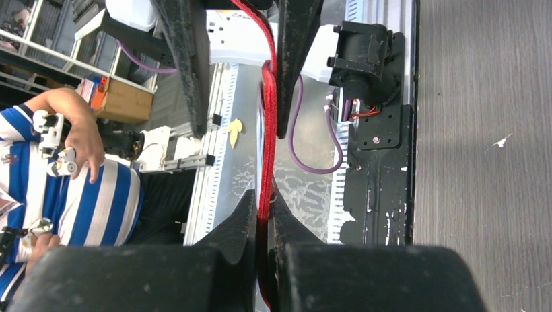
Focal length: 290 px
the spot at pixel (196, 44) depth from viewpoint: 12.2 cm
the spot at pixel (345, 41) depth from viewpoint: 38.1 cm
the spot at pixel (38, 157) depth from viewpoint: 84.9 cm
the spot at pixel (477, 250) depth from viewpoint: 35.0 cm
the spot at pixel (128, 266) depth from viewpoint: 3.2 cm
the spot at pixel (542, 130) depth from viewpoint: 33.8 cm
